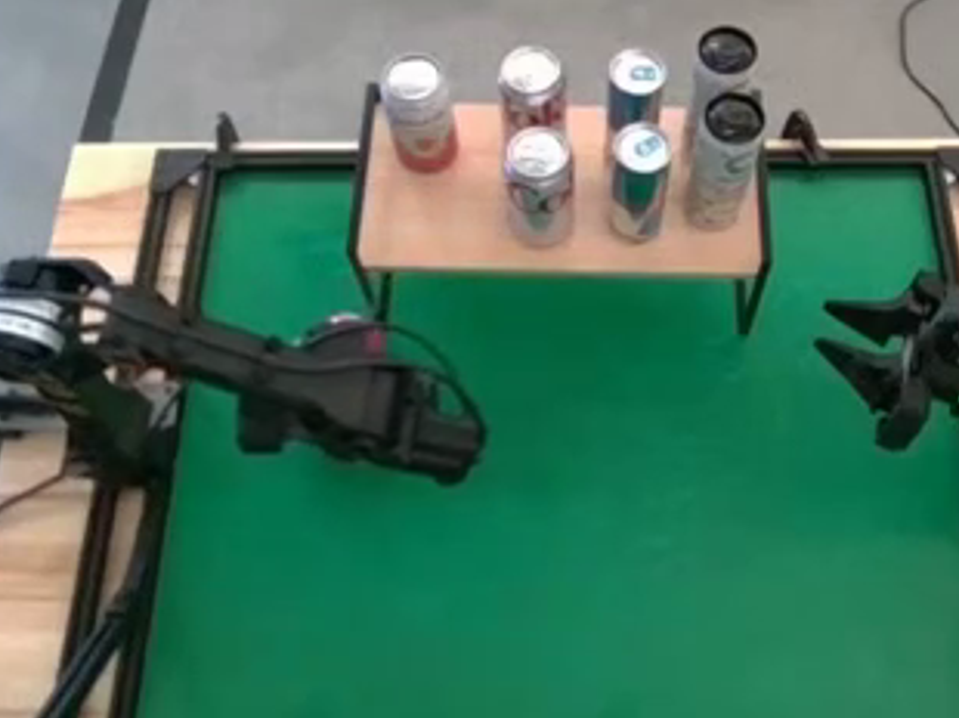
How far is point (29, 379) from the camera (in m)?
0.687
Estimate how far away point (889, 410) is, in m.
0.853
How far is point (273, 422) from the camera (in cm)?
90.4
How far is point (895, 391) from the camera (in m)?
0.837
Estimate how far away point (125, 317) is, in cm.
67.3
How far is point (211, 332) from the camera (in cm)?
70.4
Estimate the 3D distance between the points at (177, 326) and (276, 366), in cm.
7.6
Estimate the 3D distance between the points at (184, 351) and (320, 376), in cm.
10.1
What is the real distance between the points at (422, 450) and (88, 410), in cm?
28.1
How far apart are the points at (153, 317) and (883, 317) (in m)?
0.620
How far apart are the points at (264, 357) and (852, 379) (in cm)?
50.0
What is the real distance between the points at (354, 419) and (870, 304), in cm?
47.8
